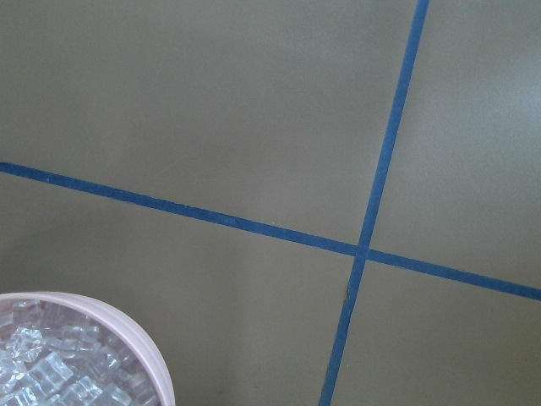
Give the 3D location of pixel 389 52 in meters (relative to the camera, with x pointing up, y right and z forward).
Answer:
(0.133, 0.104, 0.347)

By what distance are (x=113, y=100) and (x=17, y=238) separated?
0.499 feet

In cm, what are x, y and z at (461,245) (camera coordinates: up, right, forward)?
(-3.9, 16.8, 34.6)

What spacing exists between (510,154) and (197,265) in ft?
0.966

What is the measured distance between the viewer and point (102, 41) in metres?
0.351

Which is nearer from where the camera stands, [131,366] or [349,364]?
[131,366]

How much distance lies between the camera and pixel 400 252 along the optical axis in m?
0.347

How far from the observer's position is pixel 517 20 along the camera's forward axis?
34.5cm

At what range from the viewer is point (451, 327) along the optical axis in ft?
1.136

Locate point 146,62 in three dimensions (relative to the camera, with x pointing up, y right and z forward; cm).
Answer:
(12.5, -11.2, 35.0)

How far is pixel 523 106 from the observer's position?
0.345 meters

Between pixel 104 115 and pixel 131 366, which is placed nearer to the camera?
pixel 131 366

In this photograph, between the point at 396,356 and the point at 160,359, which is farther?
the point at 396,356

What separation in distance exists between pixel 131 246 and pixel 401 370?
26.5 centimetres

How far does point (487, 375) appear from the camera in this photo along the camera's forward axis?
0.346 metres

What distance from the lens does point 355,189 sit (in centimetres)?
34.7

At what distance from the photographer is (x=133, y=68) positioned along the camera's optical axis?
350 millimetres

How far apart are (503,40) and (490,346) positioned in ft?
0.892

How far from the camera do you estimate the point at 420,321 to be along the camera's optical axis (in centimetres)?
34.7

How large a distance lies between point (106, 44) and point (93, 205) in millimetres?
146

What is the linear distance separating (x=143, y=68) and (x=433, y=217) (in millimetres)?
291
